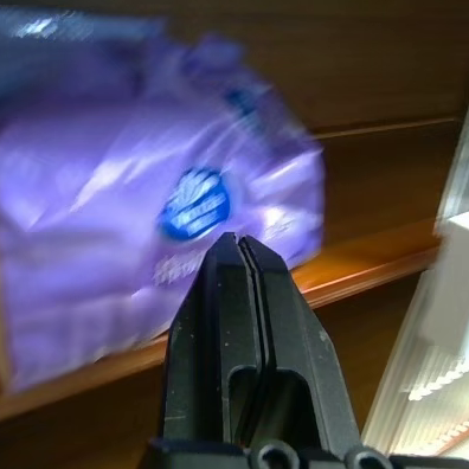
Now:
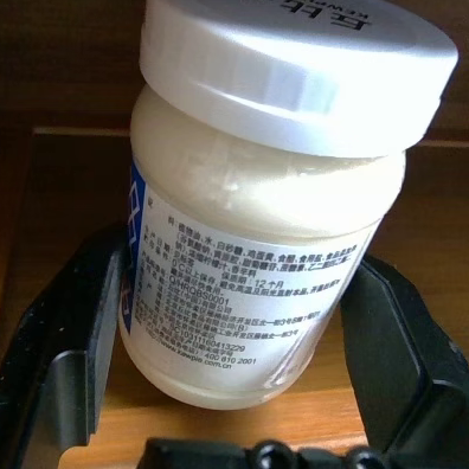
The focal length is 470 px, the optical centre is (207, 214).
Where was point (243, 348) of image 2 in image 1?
out of view
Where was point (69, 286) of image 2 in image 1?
on the gripper
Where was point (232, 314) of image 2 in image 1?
out of view
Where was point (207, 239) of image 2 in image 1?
out of view
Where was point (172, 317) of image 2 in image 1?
out of view
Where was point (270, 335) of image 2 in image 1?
out of view
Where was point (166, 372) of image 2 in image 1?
out of view
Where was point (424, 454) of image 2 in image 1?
on the gripper
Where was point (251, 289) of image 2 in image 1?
out of view
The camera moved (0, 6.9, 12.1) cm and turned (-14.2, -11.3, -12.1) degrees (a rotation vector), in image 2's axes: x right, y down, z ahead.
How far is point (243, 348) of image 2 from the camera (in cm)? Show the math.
Match in image 1: out of view, so can't triangulate
Depth by eye ≈ 9.3 cm
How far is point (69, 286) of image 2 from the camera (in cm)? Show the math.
Match in image 1: it moves with the camera, so can't triangulate
Depth by eye ≈ 8.2 cm
